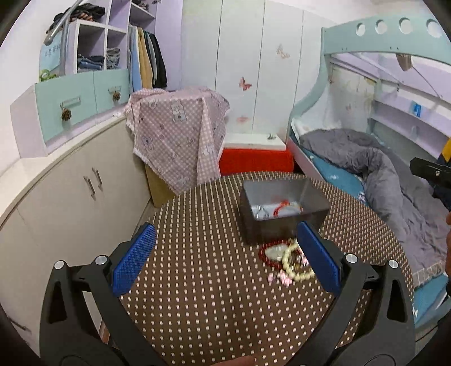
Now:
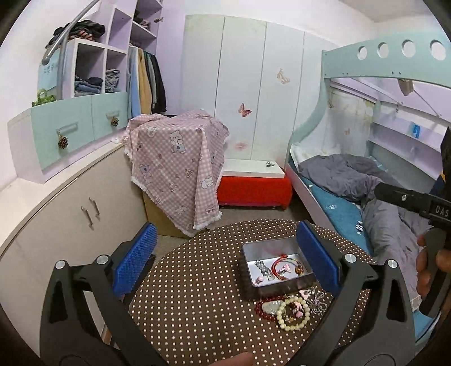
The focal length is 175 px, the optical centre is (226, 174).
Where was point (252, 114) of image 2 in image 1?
[253, 88]
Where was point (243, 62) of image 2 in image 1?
[243, 38]
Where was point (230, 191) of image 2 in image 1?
[232, 162]
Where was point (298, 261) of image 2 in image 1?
[301, 207]
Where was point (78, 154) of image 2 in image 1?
[81, 127]
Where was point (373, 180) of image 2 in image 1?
[374, 152]
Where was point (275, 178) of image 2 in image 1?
[276, 150]
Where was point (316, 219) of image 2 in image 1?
hidden
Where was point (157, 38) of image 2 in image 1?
[156, 18]
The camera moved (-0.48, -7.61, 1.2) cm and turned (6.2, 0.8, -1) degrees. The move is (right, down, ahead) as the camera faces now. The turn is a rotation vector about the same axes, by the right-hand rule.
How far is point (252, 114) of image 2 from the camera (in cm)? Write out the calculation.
Same point in image 1: (253, 88)
Lens distortion: too large to triangulate
Estimated depth ≈ 155.3 cm
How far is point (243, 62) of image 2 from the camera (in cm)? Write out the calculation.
Same point in image 1: (243, 38)
Lens distortion: too large to triangulate
Estimated depth ≈ 133.7 cm
